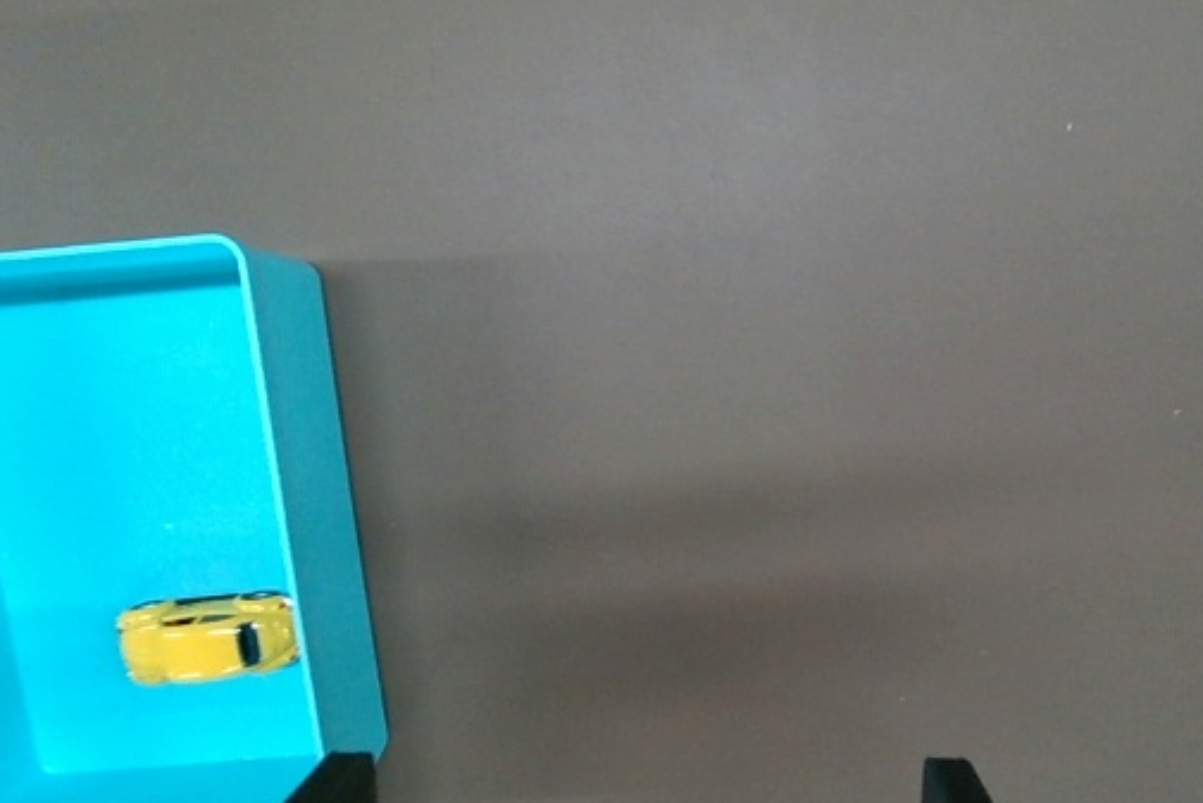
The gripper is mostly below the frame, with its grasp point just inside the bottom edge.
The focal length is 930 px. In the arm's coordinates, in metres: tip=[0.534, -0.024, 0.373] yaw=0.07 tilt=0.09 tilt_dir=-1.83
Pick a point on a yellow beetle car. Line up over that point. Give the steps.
Yellow beetle car: pixel (225, 635)
Going straight down, the gripper lands at: (713, 419)
Error right in the picture ≈ -0.278 m
Error up in the picture ≈ -0.113 m
Picture right, in the arm's axes = (cos(yaw), sin(yaw)) = (cos(0.07), sin(0.07)) = (0.998, 0.070)
Picture up, in the arm's axes = (-sin(yaw), cos(yaw)) = (-0.070, 0.998)
Move = error right · picture right + error up · picture up = -0.278 · (0.998, 0.070) + (-0.113) · (-0.070, 0.998) = (-0.270, -0.132) m
Target = tip + move = (0.534, -0.024) + (-0.270, -0.132) = (0.264, -0.156) m
Distance to move = √((-0.270)² + (-0.132)²) = 0.301 m
Lined up to begin with (within 0.02 m)? 0.301 ≥ 0.02, so no
